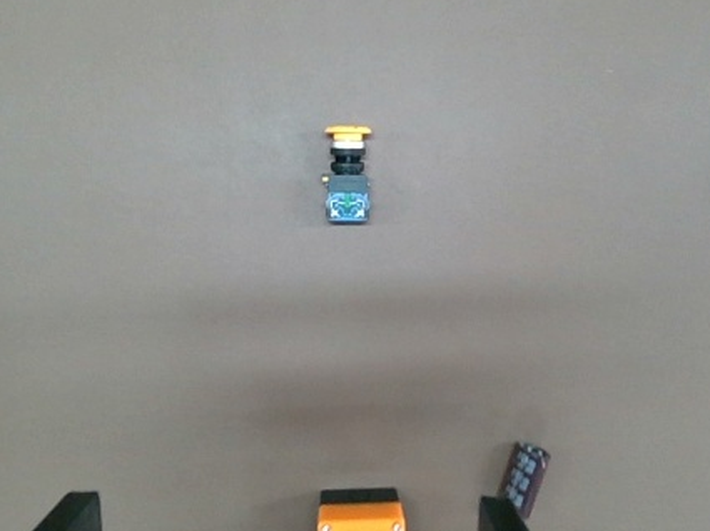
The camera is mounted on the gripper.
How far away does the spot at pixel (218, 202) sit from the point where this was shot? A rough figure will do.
Somewhere near 56 cm.
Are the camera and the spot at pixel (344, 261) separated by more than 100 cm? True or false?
false
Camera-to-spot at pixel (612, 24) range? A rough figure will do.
56 cm or so.
